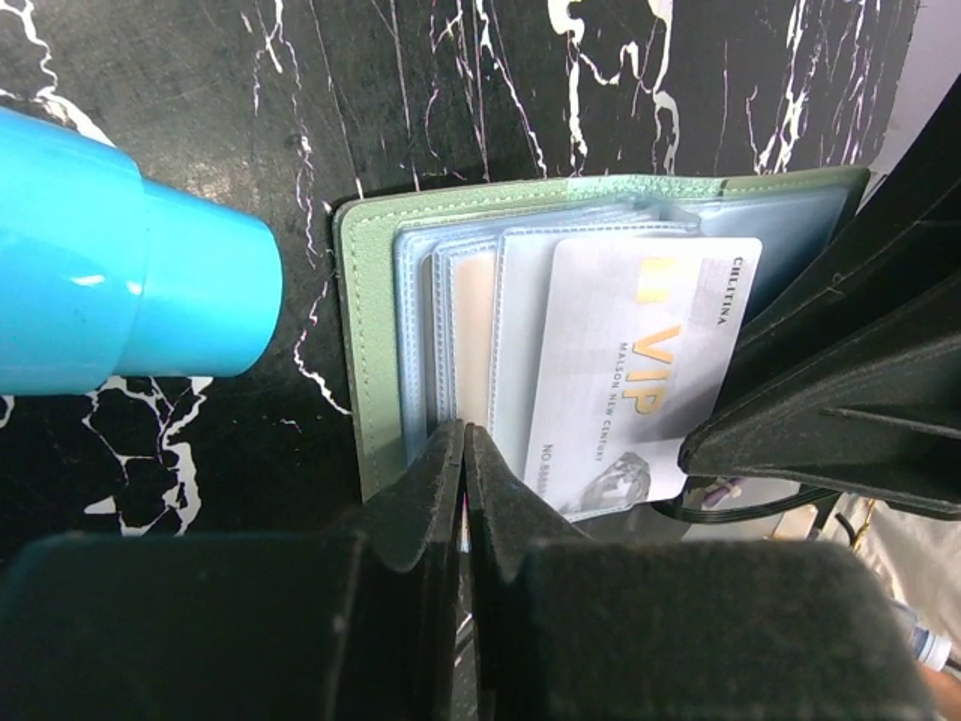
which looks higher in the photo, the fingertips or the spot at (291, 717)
the fingertips

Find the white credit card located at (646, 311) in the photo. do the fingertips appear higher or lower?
lower

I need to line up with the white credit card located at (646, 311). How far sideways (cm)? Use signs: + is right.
+4.5

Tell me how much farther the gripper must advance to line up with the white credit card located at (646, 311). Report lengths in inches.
0.8

